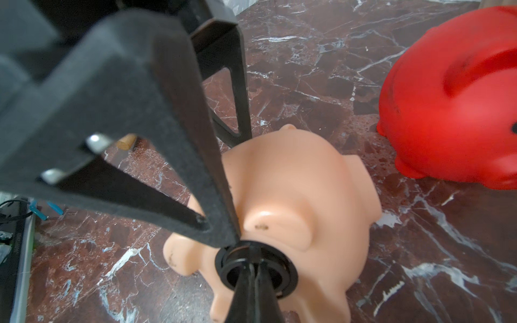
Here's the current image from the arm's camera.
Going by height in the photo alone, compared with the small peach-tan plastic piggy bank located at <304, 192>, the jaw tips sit lower.
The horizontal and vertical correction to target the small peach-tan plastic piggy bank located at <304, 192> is 2.4 cm to the right and 3.7 cm up.
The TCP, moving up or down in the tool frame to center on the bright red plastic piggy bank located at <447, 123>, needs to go 5.8 cm up.
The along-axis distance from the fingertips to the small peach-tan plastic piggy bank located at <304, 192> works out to 0.9 cm.
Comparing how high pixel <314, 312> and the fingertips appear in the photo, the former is lower.
